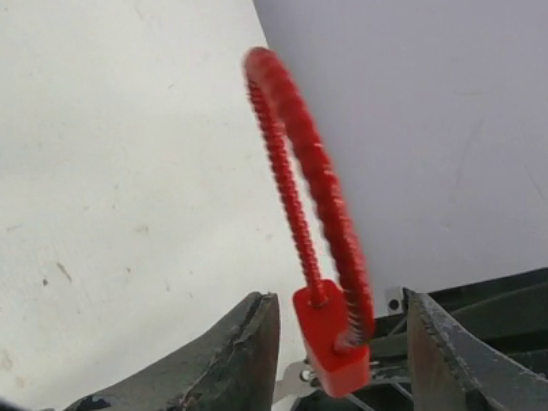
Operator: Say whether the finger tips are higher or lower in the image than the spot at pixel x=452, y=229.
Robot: lower
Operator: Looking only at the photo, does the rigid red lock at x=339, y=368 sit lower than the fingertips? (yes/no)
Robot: yes
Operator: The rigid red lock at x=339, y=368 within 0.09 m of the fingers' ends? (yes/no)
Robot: yes
